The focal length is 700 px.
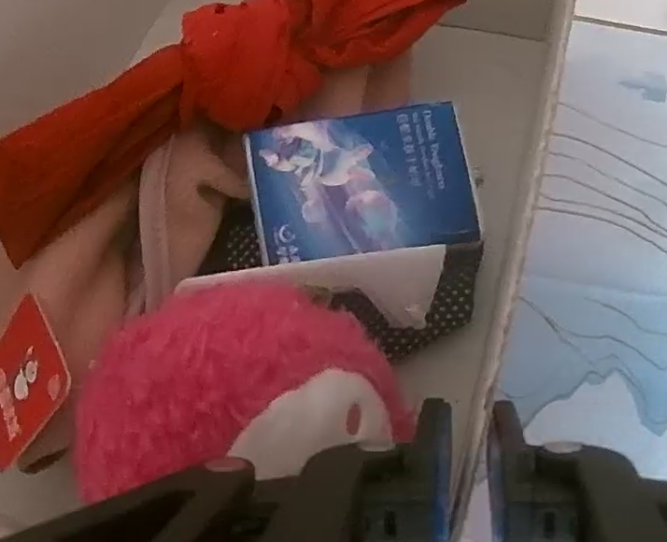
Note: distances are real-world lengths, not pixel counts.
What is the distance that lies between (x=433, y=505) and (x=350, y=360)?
8.1 centimetres

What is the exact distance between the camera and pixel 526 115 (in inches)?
11.35

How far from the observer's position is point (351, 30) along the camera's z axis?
24.0 centimetres

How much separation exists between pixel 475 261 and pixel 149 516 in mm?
181

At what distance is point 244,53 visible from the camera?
0.232 m

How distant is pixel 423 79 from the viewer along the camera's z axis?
0.998ft

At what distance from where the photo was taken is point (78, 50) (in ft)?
0.964

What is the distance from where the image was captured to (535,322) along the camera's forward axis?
25.0 centimetres

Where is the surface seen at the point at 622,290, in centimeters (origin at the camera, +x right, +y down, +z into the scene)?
(10.9, 0.8, 24.9)

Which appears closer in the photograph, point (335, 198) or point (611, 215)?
point (335, 198)

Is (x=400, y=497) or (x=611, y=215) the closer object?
(x=400, y=497)

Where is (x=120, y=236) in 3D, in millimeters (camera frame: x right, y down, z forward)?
(-76, -12, 239)

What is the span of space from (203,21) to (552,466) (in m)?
0.197

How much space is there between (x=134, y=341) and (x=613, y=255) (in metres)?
0.180

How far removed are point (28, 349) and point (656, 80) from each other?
11.18 inches

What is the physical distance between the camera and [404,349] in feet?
0.789

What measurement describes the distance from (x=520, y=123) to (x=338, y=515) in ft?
0.791

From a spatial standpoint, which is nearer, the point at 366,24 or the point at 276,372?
the point at 276,372

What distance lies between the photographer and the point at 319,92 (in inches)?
9.90

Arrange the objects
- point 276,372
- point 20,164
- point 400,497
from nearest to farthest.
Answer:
point 400,497 < point 276,372 < point 20,164

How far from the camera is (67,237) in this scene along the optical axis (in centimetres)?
23.0

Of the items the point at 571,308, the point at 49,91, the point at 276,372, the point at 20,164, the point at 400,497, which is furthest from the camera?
the point at 49,91

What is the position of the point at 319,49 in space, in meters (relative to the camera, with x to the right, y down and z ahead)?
(-0.007, -0.079, 0.244)
